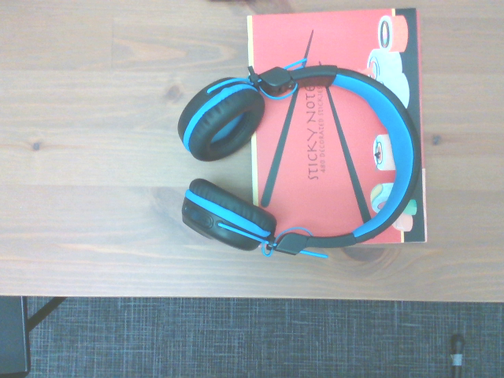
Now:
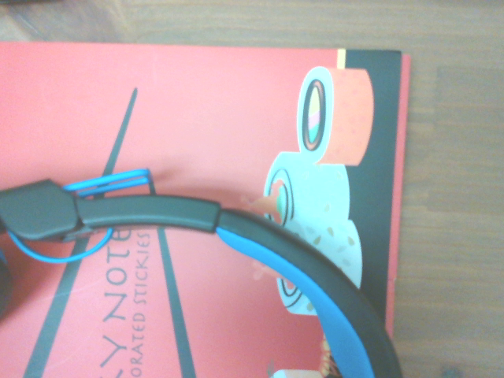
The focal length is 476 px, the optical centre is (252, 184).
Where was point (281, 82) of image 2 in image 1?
[370, 22]
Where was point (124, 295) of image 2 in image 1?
[314, 112]
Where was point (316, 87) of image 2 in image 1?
[384, 23]
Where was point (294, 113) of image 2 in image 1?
[376, 34]
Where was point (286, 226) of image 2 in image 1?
[377, 79]
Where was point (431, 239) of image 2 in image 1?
[435, 81]
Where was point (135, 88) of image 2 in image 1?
[312, 30]
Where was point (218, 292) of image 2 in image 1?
[352, 107]
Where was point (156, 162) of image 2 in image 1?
[322, 58]
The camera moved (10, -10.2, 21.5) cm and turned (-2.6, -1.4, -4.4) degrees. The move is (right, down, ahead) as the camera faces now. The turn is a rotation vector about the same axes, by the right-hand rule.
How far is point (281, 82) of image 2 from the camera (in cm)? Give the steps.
Same point in image 1: (370, 22)
Lens distortion: small
Corrected for the turn = (370, 22) rotated by (2.6, 1.4, 4.4) degrees = (398, 7)
Parallax in x = 398 - 281 = 117 px
Pixels from centre = 398 - 252 = 146 px
Depth = (focal length × move right - pixels from centre × move ahead) / parallax = (476 × 10 - 146 × 21.5) / 117 = (4760 - 3139) / 117 = 1621 / 117 = 13.9 cm
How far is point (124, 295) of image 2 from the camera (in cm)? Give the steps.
Same point in image 1: (314, 112)
Lens distortion: small
Corrected for the turn = (314, 112) rotated by (2.6, 1.4, 4.4) degrees = (333, 95)
Parallax in x = 333 - 124 = 209 px
Pixels from centre = 333 - 252 = 81 px
Depth = (focal length × move right - pixels from centre × move ahead) / parallax = (476 × 10 - 81 × 21.5) / 209 = (4760 - 1741.5) / 209 = 3018.5 / 209 = 14.4 cm
